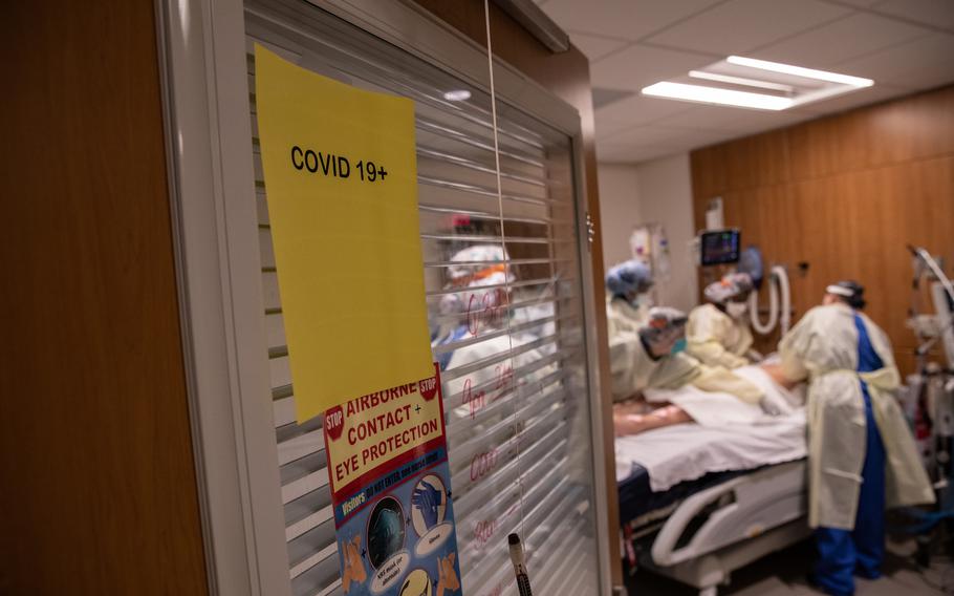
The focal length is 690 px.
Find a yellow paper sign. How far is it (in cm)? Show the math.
Pixel: (343, 233)
Edges: (318, 76), (365, 394)
Apparent span = √((365 − 318)² + (394 − 76)²) = 321 px
True span ≈ 27.0 cm
Distance = focal length × true span / apparent span = 690 × 27.0 / 321 = 58.0 cm
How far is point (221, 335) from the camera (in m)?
0.522
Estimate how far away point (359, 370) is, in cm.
58.8
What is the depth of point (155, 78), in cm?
51.1
